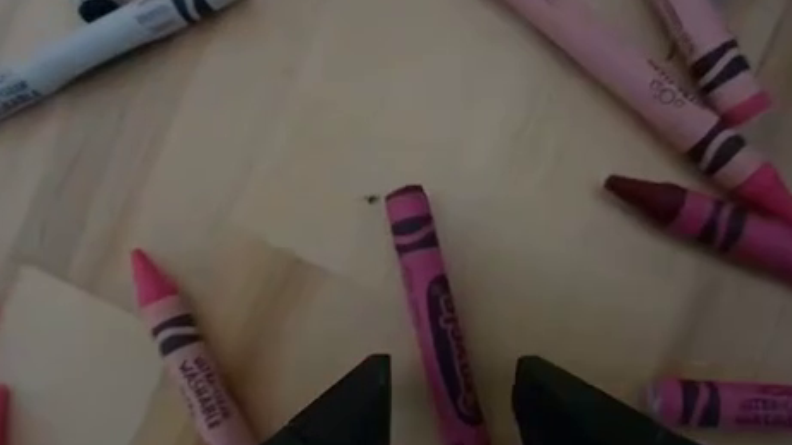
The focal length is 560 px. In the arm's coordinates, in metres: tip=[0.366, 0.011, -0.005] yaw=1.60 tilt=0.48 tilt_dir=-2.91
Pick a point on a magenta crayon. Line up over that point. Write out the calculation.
Magenta crayon: at (437, 332)
Where the gripper would land: (460, 383)
Gap right in the image ≈ -0.004 m
Gap up in the image ≈ 0.010 m
Image right, in the arm's axes = (cos(yaw), sin(yaw)) = (cos(1.60), sin(1.60)) = (-0.029, 1.000)
Image up, in the arm's axes = (-sin(yaw), cos(yaw)) = (-1.000, -0.029)
Move = gap right × image right + gap up × image up = -0.004 × (-0.029, 1.000) + 0.010 × (-1.000, -0.029) = (-0.010, -0.004) m
Target = tip + move = (0.366, 0.011) + (-0.010, -0.004) = (0.356, 0.007) m
Distance to move = √((-0.010)² + (-0.004)²) = 0.011 m
Lined up to begin with (within 0.02 m)? 0.011 < 0.02, so yes
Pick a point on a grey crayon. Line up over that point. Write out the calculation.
Grey crayon: at (81, 50)
Where the gripper would land: (460, 383)
Gap right in the image ≈ -0.079 m
Gap up in the image ≈ 0.069 m
Image right, in the arm's axes = (cos(yaw), sin(yaw)) = (cos(1.60), sin(1.60)) = (-0.029, 1.000)
Image up, in the arm's axes = (-sin(yaw), cos(yaw)) = (-1.000, -0.029)
Move = gap right × image right + gap up × image up = -0.079 × (-0.029, 1.000) + 0.069 × (-1.000, -0.029) = (-0.067, -0.081) m
Target = tip + move = (0.366, 0.011) + (-0.067, -0.081) = (0.299, -0.070) m
Distance to move = √((-0.067)² + (-0.081)²) = 0.105 m
Lined up to begin with (within 0.02 m)? 0.105 ≥ 0.02, so no
